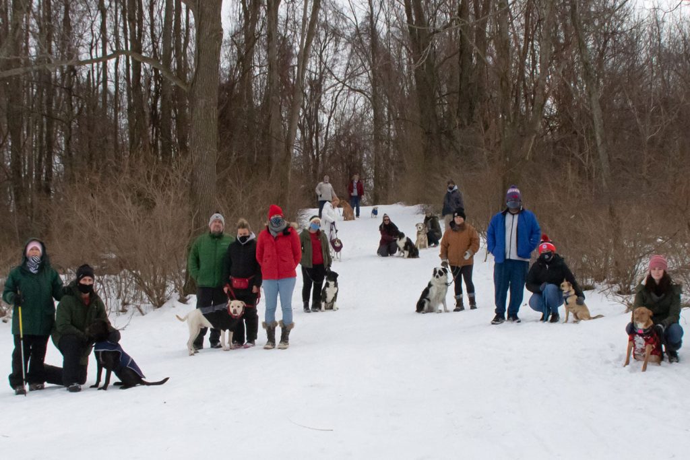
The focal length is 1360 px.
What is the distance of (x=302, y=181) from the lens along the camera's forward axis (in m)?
59.1

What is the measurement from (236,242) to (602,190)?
1203cm

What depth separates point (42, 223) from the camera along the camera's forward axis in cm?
4394

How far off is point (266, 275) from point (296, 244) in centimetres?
66

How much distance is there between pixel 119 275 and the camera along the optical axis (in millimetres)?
27016

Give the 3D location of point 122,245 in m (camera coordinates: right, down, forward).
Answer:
(-4.33, 0.30, 26.56)

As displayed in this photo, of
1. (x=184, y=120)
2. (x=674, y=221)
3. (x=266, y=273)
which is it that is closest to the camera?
(x=266, y=273)

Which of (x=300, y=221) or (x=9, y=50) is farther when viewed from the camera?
(x=300, y=221)

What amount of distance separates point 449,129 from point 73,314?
43360mm

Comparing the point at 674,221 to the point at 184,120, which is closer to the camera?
the point at 674,221

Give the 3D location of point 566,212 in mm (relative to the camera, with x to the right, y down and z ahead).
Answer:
(4804, -380, 29531)

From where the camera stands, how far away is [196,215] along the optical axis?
27766 millimetres

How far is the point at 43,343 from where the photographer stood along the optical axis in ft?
50.0

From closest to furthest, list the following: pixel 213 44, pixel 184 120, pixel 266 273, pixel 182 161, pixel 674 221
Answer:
1. pixel 266 273
2. pixel 674 221
3. pixel 213 44
4. pixel 182 161
5. pixel 184 120

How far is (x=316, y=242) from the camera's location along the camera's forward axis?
981 inches

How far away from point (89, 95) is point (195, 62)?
1147 inches

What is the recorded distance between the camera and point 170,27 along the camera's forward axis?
4609 centimetres

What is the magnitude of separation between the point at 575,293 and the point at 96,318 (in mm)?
6543

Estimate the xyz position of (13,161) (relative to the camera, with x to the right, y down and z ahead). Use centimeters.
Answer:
(-1196, -248, 4916)

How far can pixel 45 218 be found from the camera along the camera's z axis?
140 ft

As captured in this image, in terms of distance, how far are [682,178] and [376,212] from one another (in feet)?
116

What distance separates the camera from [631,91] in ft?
192

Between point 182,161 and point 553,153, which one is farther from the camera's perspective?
point 553,153
